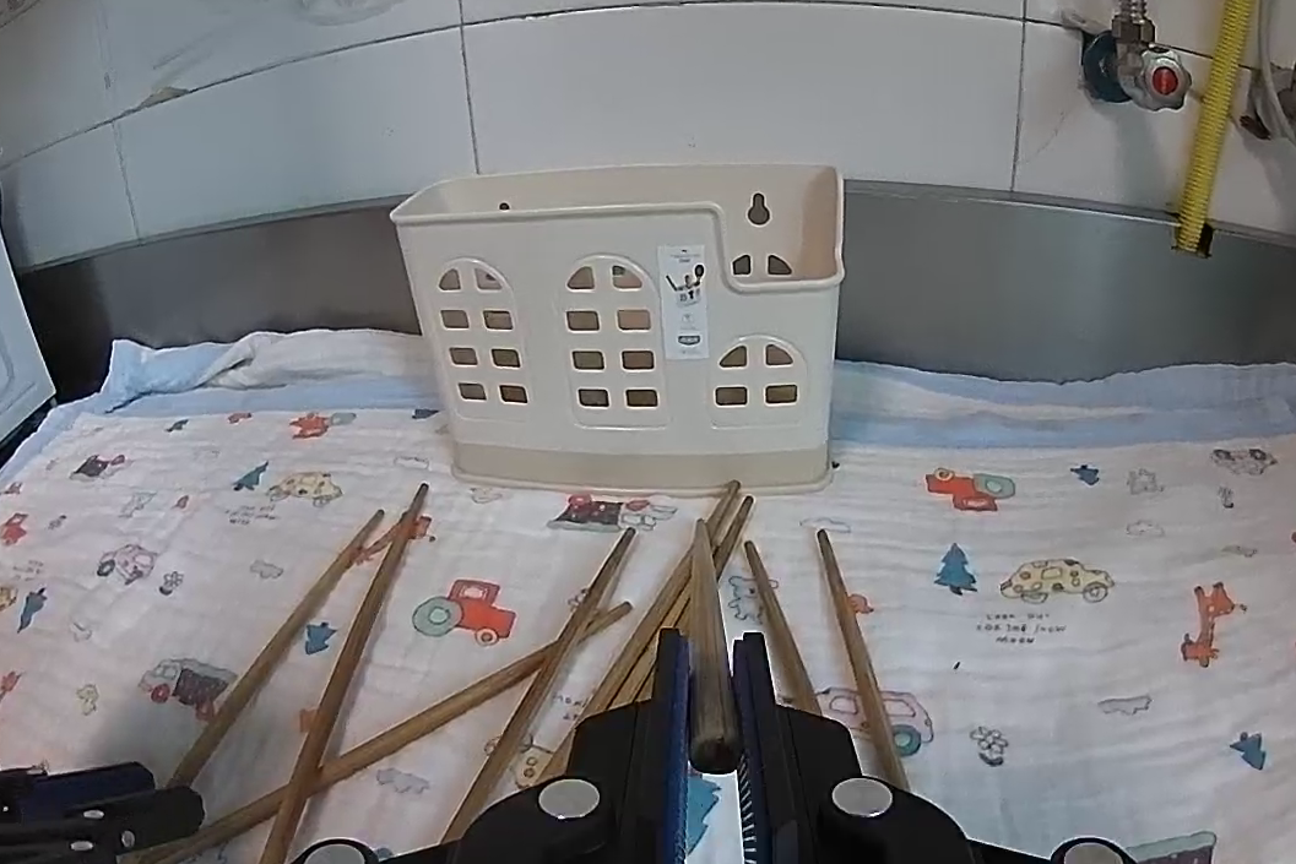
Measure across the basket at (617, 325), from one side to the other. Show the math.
True size ~ 15.5 cm
Edges: (617, 167), (617, 490)
Apparent size = 490 - 167 = 323 px
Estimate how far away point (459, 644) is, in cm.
28.6
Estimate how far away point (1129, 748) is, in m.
0.23
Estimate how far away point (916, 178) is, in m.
0.41
